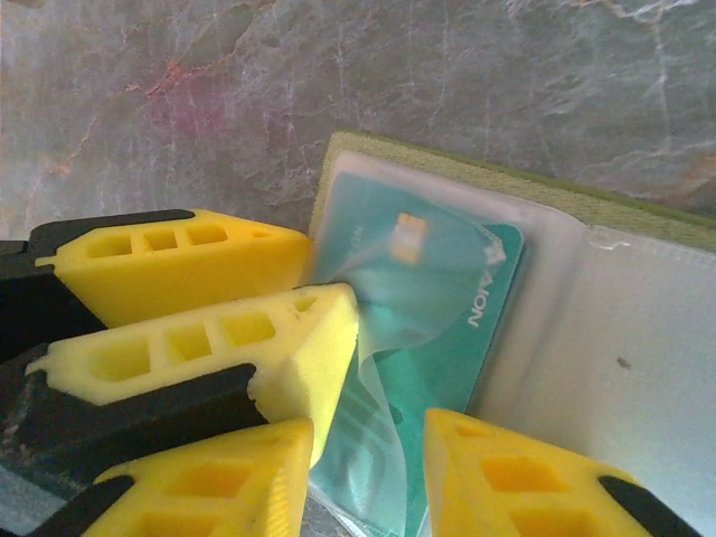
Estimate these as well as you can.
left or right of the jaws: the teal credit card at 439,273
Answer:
For the teal credit card at 439,273, it's right.
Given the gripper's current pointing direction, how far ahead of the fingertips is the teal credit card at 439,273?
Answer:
I'd say 0.7 in.
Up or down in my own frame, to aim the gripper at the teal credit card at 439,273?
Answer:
You'd move up.
